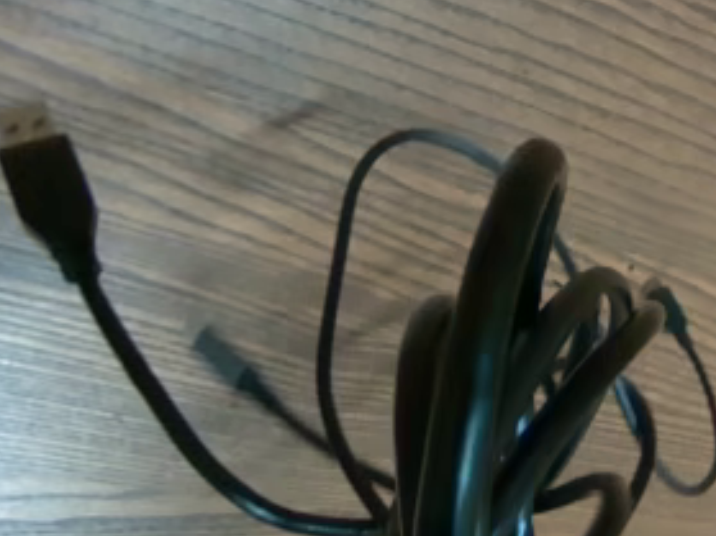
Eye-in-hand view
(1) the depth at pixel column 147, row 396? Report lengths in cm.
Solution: 33.3 cm.
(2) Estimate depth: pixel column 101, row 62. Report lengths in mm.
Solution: The depth is 292 mm.
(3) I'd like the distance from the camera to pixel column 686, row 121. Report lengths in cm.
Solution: Somewhere near 38.1 cm.
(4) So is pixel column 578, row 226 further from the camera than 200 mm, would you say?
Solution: Yes.
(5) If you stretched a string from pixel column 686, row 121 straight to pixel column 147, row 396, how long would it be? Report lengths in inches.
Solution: It comes to 10.5 in.
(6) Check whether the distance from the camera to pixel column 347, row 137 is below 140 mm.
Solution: No.
